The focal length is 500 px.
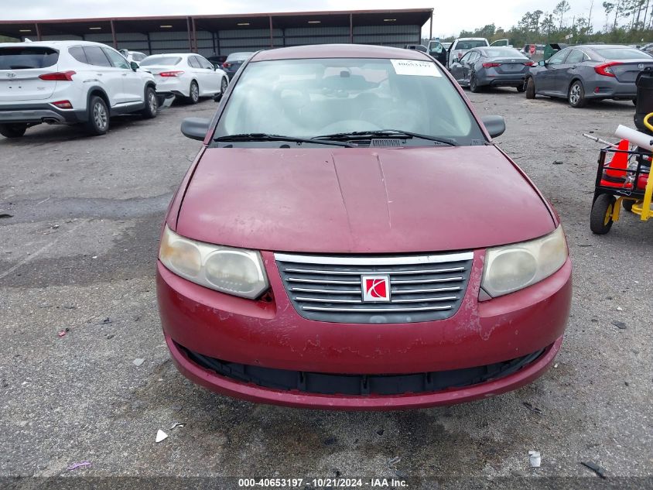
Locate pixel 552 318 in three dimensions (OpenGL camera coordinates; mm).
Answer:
(882, -287, -1962)

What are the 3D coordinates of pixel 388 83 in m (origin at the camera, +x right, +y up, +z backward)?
(0.40, 1.05, -3.27)

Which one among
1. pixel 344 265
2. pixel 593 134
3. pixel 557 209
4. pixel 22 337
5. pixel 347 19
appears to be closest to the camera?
pixel 344 265

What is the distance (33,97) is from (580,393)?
9.22 meters

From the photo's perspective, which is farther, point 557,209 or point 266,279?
point 557,209

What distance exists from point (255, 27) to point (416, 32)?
1146 cm

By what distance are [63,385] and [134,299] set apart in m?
0.96

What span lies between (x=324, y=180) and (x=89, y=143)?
816 cm

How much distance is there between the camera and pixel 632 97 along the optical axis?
1087cm

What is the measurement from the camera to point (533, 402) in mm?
2337

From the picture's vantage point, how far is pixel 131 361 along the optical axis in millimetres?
2694

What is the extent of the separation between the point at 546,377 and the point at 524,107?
11.2m

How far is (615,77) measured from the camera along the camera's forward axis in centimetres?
1066

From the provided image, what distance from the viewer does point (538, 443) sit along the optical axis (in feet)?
6.85

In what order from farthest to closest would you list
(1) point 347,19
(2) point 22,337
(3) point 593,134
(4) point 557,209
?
(1) point 347,19 → (3) point 593,134 → (4) point 557,209 → (2) point 22,337

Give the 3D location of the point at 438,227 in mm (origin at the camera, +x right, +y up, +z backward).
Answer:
(427, 68, -1924)

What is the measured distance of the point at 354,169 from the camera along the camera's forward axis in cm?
240

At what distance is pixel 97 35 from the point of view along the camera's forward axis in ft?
121

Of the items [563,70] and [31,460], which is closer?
[31,460]

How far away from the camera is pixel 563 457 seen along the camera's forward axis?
201 centimetres

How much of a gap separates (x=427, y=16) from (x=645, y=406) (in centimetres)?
3456

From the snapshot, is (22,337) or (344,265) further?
(22,337)

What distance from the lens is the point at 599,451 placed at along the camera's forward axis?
2.03m
